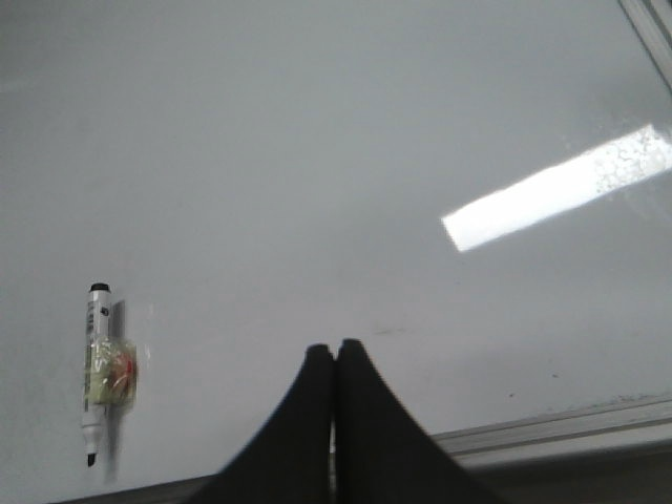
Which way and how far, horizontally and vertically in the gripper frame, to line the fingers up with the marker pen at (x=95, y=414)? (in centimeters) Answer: Move the gripper 18.7 centimeters left and 19.5 centimeters down.
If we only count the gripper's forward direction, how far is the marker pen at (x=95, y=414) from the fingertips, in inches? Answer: The marker pen at (x=95, y=414) is 9.1 inches ahead.
